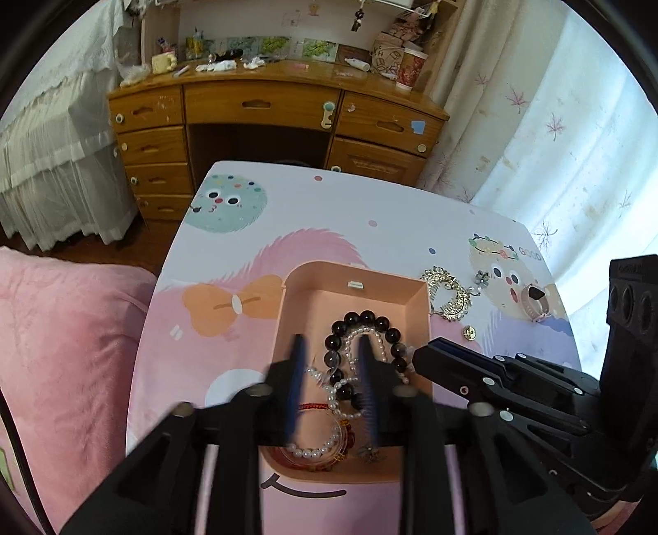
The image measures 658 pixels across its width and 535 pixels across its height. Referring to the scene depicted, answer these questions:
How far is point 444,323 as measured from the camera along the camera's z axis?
26.4cm

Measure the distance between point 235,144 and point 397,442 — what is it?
92.1 cm

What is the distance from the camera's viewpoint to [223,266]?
0.253 meters

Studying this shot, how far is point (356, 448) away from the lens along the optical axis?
0.576 ft

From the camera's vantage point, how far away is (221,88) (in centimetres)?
53.8

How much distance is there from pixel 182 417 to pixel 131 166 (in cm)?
109.2

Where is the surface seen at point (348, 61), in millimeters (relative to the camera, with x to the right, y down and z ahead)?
(90, -958, 807)

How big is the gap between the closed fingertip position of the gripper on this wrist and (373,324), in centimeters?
11.6

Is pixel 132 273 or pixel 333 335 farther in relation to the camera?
pixel 132 273

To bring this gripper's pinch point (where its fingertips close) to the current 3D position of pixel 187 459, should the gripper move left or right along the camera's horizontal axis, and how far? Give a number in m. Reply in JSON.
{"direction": "left", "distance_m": 0.037}

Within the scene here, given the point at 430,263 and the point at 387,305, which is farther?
the point at 430,263

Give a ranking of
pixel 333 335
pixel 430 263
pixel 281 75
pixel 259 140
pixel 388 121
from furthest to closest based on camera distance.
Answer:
pixel 259 140 → pixel 388 121 → pixel 281 75 → pixel 430 263 → pixel 333 335

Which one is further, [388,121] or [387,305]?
[388,121]

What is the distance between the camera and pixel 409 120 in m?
0.638

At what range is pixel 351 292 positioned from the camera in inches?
9.98

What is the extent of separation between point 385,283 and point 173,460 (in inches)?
8.60

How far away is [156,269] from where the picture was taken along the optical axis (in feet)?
2.975

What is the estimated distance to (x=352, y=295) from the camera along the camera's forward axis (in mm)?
258

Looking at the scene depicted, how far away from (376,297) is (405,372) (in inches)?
3.21

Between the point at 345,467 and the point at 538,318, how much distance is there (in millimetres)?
348

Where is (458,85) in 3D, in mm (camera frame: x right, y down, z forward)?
(422, -625, 555)

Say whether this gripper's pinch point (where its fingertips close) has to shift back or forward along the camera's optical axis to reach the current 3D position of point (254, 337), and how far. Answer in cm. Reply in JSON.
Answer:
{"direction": "forward", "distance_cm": 8.8}

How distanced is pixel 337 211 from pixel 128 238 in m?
1.155

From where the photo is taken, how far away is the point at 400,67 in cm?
65.3

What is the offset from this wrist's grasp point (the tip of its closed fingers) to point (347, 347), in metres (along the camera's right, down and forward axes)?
(0.019, 0.028, 0.096)

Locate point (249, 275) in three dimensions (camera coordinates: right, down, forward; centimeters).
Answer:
(-8.0, -0.3, 25.2)

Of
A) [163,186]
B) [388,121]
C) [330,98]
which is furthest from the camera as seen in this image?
[163,186]
